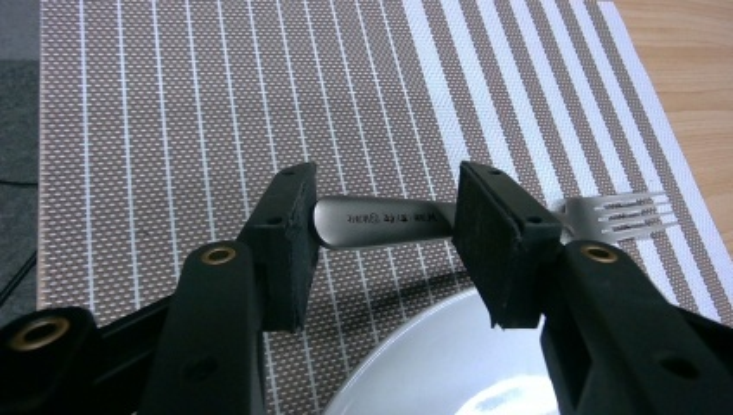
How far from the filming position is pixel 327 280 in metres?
0.14

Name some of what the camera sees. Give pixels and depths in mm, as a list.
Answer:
- striped placemat (216, 95): 152 mm
- single white plate (433, 370): 137 mm

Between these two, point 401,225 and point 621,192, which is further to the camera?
point 621,192

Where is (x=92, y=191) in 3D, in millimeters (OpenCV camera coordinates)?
(-96, -6, 130)

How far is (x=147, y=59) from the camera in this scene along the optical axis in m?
0.15

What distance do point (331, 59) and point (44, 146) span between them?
4.50 inches

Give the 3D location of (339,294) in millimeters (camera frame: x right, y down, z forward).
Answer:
(-10, 33, 142)

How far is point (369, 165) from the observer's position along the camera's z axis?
16.0cm

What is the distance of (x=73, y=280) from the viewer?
0.12m

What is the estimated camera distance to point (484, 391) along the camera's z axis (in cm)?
14.5

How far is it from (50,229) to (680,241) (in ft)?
0.91

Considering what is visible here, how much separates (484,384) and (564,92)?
15.7 centimetres

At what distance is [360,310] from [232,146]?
0.266ft

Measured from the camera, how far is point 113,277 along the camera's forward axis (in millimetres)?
124

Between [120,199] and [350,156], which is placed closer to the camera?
[120,199]

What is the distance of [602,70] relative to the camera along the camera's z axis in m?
0.22

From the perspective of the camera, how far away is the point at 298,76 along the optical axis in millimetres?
164
